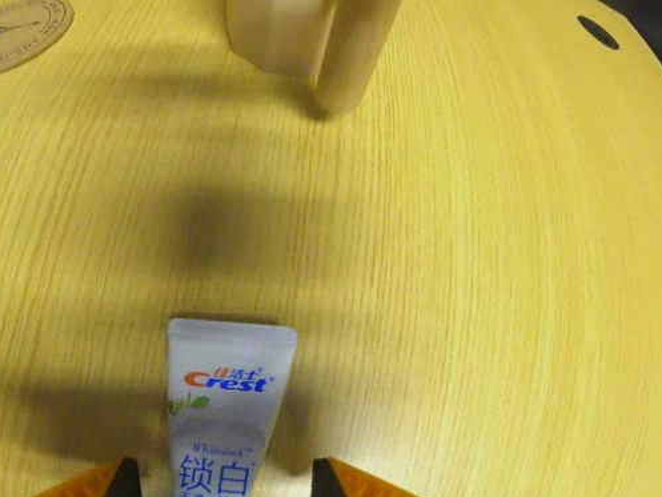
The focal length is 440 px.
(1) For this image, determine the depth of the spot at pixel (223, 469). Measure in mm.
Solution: 129
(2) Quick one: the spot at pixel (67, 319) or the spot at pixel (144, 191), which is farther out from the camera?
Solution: spot at pixel (144, 191)
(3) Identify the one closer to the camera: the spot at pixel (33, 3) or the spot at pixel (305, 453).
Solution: spot at pixel (305, 453)
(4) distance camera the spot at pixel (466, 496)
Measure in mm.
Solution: 163
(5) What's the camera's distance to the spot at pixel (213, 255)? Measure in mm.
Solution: 175
